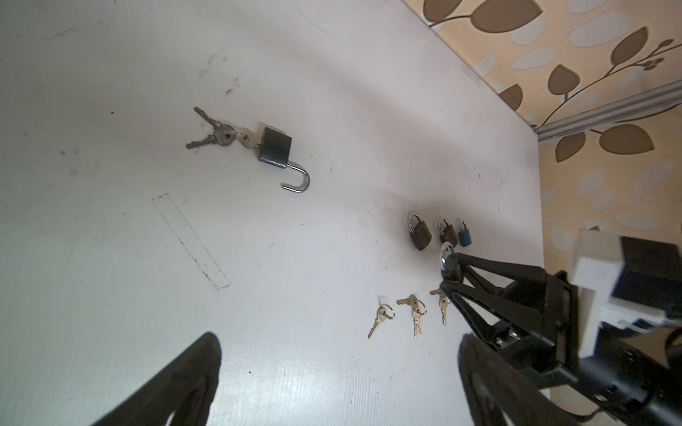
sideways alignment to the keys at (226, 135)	Left 10.6 cm.
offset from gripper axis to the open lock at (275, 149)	Left 6.3 cm, then up 3.3 cm.
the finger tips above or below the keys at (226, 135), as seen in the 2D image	Below.
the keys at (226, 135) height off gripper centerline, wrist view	Up 4.8 cm.
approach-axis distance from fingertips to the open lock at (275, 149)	18.1 cm.
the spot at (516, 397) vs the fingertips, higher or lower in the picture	Lower.
